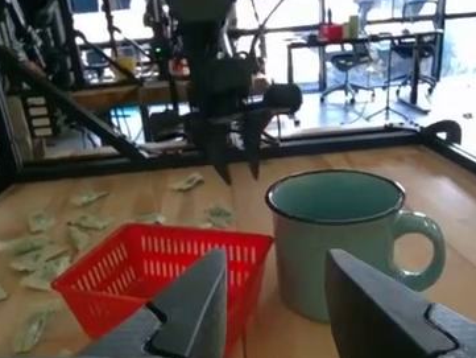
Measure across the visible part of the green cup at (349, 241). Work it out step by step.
Real size ≈ 12.5 cm
Endpoints: (278, 253), (438, 228)
Apparent size = √((438 − 278)² + (253 − 228)²) = 162 px
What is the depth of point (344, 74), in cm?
443.7
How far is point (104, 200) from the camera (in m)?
0.639
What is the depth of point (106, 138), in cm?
71.9
